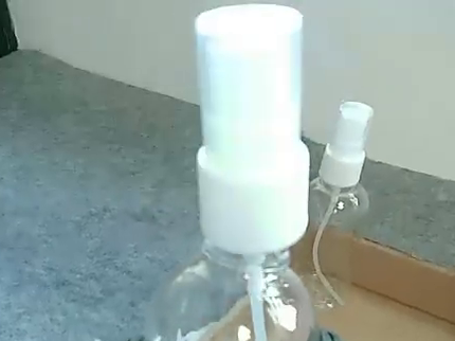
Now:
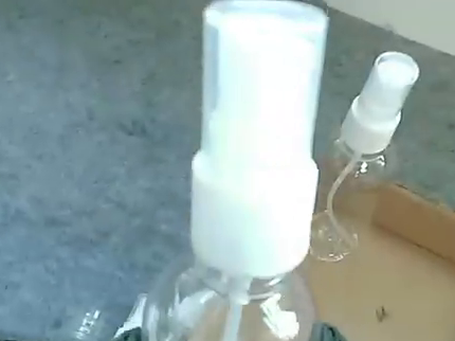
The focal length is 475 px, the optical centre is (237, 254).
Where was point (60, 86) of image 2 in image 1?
[82, 187]
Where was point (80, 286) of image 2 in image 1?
[83, 334]
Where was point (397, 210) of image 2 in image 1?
[376, 267]
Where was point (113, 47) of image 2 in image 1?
[130, 163]
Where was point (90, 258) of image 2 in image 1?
[95, 312]
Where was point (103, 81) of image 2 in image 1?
[119, 184]
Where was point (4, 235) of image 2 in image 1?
[17, 293]
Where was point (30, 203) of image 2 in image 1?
[44, 269]
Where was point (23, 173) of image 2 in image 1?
[42, 247]
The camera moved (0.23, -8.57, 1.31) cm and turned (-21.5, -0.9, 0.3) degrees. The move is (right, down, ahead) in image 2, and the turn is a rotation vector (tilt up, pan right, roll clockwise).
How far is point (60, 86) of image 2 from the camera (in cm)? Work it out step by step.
Same point in image 1: (82, 187)
Lens distortion: small
Corrected for the turn = (82, 187) rotated by (21.5, 0.9, -0.3) degrees = (69, -13)
Parallax in y = -13 - 86 = -99 px
Pixels from centre = -13 - 254 = -267 px
Depth = (focal length × move down - pixels from centre × move ahead) / parallax = (475 × (-8.57) - (-267) × 1.31) / (-99) = (-4070.75 - (-349.77)) / (-99) = -3720.98 / (-99) = 37.6 cm
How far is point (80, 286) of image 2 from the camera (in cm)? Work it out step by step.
Same point in image 1: (83, 334)
Lens distortion: small
Corrected for the turn = (83, 334) rotated by (21.5, 0.9, -0.3) degrees = (90, 154)
Parallax in y = 154 - 286 = -132 px
Pixels from centre = 154 - 254 = -100 px
Depth = (focal length × move down - pixels from centre × move ahead) / parallax = (475 × (-8.57) - (-100) × 1.31) / (-132) = (-4070.75 - (-131)) / (-132) = -3939.75 / (-132) = 29.8 cm
